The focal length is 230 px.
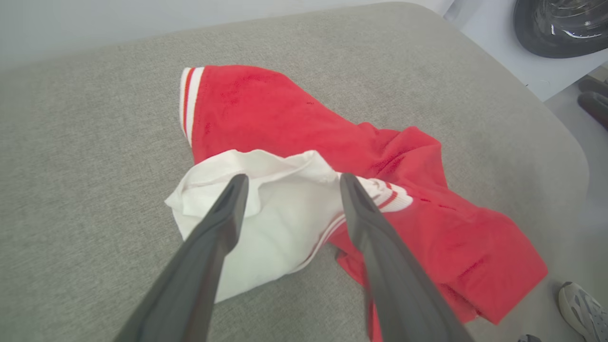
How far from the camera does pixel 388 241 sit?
0.07m

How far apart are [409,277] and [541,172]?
0.40m

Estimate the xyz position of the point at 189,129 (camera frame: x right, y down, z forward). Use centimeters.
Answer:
(-8.1, -2.5, 16.6)

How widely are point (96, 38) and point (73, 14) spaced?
43mm

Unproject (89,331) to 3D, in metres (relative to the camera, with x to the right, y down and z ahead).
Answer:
(-0.128, 0.102, 0.130)

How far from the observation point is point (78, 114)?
0.658 feet

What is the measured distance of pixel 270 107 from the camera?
17.5 cm

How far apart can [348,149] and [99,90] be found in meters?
0.24

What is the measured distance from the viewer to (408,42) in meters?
0.39

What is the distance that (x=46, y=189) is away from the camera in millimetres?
163

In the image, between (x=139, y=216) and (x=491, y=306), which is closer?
(x=491, y=306)

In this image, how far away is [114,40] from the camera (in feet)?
1.23

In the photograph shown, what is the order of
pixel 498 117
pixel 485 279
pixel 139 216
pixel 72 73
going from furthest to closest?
pixel 498 117 → pixel 72 73 → pixel 139 216 → pixel 485 279

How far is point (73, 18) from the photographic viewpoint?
0.32 meters

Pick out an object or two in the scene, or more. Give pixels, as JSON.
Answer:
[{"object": "shoe", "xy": [581, 306]}, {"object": "sleeve", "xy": [285, 213]}]

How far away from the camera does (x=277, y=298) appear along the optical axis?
6.42 inches

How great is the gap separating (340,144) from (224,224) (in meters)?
0.11

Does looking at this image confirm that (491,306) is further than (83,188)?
No
